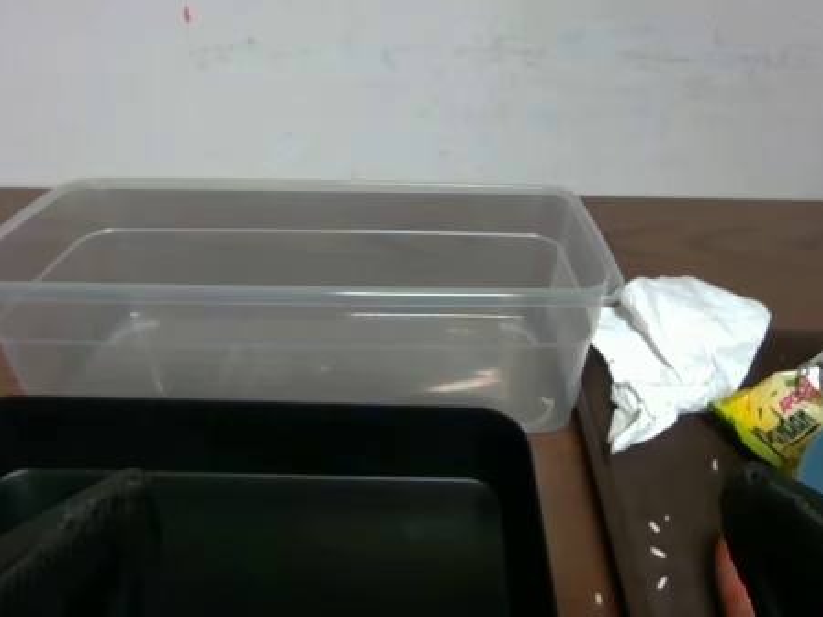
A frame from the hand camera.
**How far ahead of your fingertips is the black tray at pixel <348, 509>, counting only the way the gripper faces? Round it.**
14 cm forward.

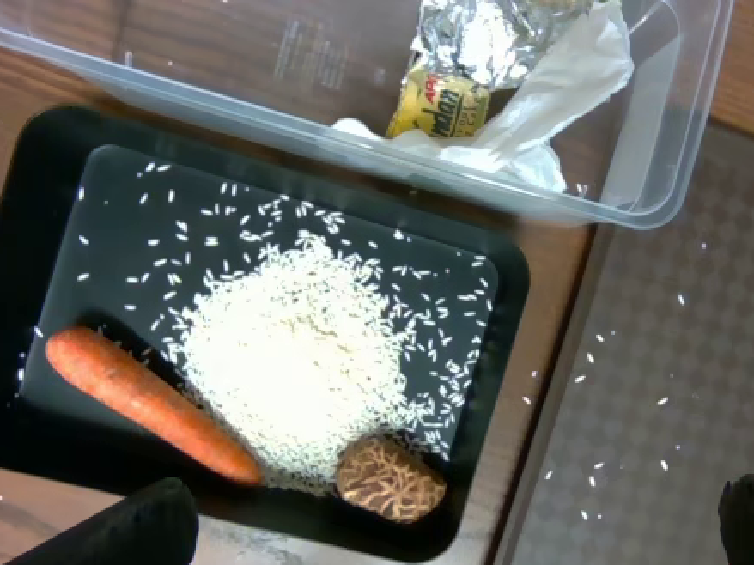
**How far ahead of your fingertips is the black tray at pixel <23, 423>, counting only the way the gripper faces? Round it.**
18 cm forward.

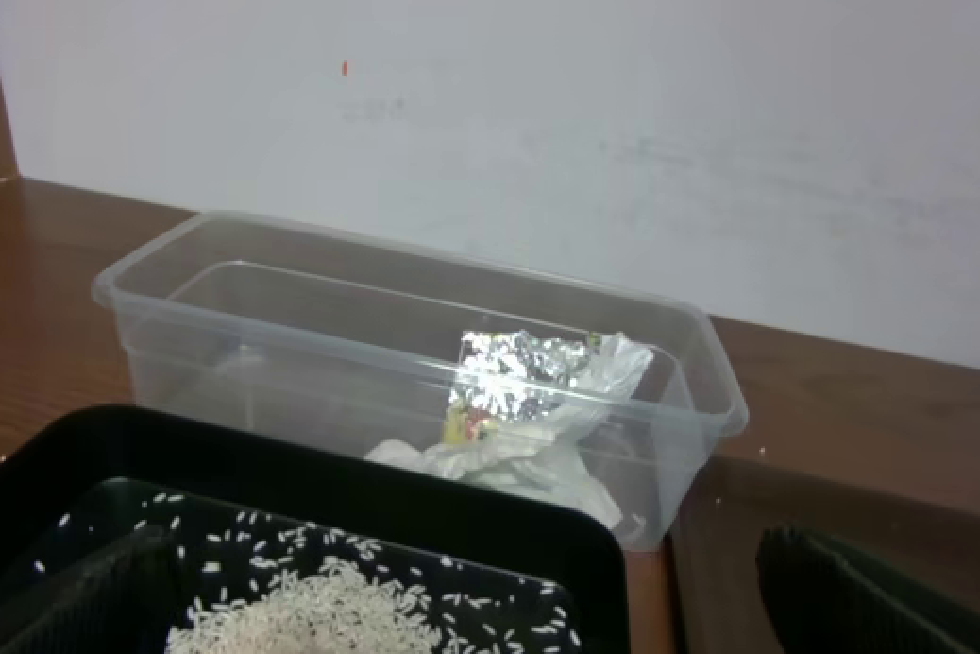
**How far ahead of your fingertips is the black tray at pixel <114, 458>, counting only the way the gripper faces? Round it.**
18 cm forward.

